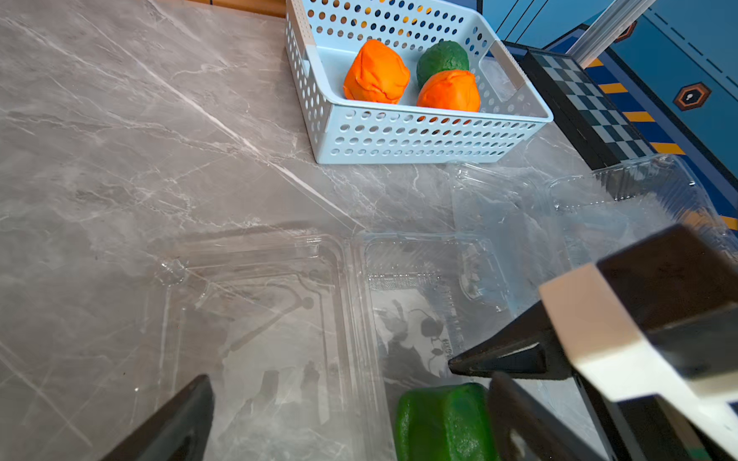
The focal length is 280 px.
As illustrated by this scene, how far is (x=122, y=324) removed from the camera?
173 millimetres

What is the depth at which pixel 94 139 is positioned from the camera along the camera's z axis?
217 mm

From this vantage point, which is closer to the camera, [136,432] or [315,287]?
[136,432]

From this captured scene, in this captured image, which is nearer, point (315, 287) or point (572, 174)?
point (315, 287)

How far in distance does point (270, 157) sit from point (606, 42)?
811 mm

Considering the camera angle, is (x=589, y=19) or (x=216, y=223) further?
(x=589, y=19)

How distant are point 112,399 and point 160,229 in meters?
0.106

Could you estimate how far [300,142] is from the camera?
0.295 meters

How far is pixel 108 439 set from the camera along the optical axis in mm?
149

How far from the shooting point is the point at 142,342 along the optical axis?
173mm

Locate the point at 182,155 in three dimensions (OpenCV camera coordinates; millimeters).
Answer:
(-164, -62, 239)

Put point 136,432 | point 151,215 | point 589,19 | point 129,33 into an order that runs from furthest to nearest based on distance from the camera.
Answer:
point 589,19
point 129,33
point 151,215
point 136,432

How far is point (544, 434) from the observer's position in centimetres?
7.2

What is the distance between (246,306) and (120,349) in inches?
2.95

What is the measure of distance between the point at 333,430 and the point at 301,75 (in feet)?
1.004

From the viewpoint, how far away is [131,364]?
0.166 m

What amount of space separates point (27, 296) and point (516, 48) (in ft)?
2.557

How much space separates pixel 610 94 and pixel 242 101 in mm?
823

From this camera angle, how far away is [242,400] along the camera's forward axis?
0.590 ft

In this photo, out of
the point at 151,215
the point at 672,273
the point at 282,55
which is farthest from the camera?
the point at 282,55

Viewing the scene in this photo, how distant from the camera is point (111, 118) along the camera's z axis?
22.9 cm

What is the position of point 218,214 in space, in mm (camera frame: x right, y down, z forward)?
(-125, -13, 228)

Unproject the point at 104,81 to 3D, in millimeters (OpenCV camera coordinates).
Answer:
(-240, -127, 243)
